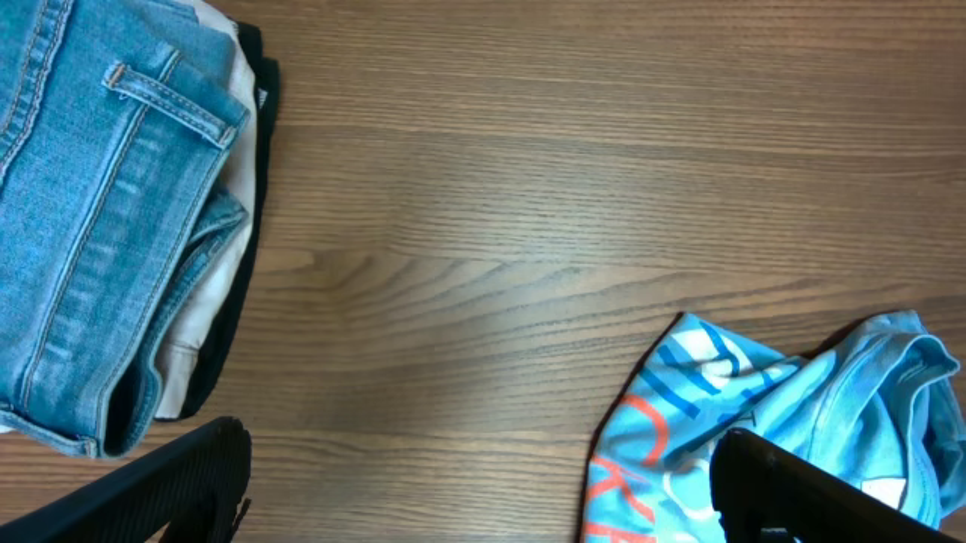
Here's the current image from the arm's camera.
1. What is the lateral distance, with direction, from the gripper tips to the black garment at (213, 353)?
left by 17.5 centimetres
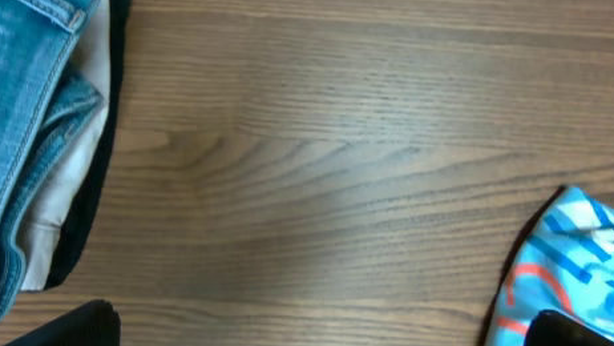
2. What is the lateral distance, with direction, from the gripper tips to the black garment at (77, 224)?
left by 16.9 centimetres
